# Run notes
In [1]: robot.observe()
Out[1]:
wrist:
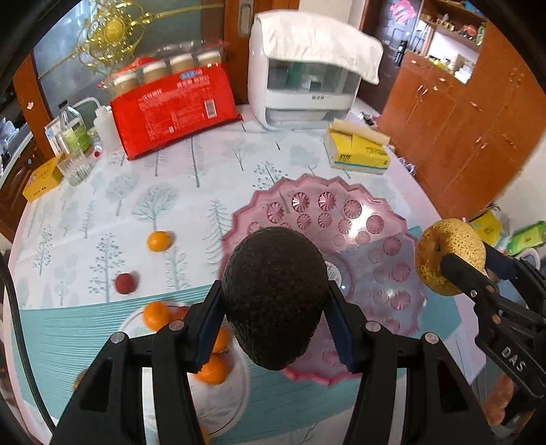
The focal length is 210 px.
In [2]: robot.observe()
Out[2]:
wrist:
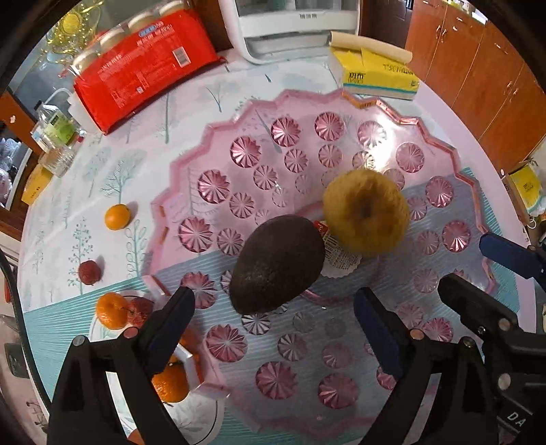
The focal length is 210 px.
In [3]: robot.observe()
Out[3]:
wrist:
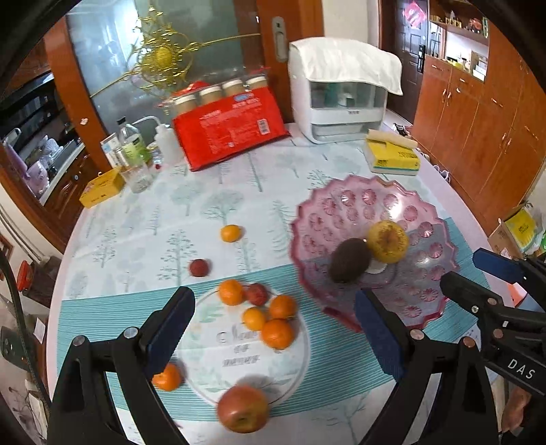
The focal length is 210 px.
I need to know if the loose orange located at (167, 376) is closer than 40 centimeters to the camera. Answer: yes
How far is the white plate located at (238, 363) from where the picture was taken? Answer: 25.1 centimeters
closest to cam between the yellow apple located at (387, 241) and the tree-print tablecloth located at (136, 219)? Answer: the yellow apple
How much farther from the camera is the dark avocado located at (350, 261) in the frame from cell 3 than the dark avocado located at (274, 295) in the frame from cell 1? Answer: 18.3 centimeters
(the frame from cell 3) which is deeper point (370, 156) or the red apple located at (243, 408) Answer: point (370, 156)
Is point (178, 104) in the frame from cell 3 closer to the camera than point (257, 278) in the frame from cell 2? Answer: no
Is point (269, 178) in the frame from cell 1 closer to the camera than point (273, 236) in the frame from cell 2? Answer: no
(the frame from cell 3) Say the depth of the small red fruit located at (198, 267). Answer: 32.3 centimeters
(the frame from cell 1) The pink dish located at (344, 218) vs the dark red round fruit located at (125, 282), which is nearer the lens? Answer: the dark red round fruit
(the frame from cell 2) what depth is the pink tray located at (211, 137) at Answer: 15.9 centimeters
